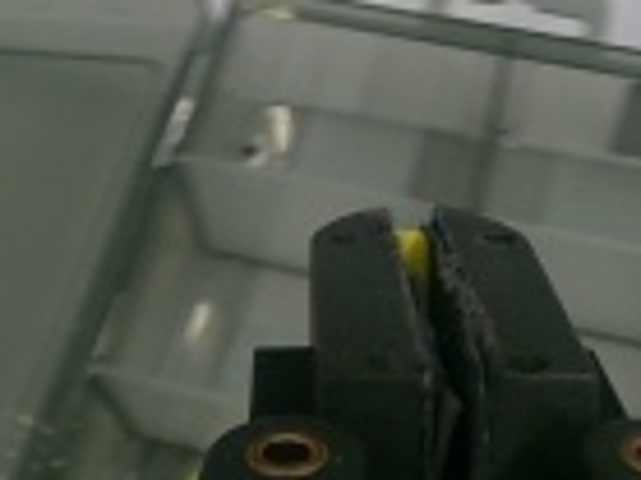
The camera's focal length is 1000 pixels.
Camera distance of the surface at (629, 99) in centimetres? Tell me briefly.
The depth is 22.8cm.
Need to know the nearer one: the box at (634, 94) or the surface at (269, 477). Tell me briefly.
It looks like the surface at (269, 477) is nearer.
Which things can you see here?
Dark gripper jaws, a small yellow item, a clear divided container
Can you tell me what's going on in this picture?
A dark gripper holds something small and yellow between its jaws above a clear, divided plastic container.
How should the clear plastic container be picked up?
Hold it by its outer sides and keep it level so nothing inside spills.
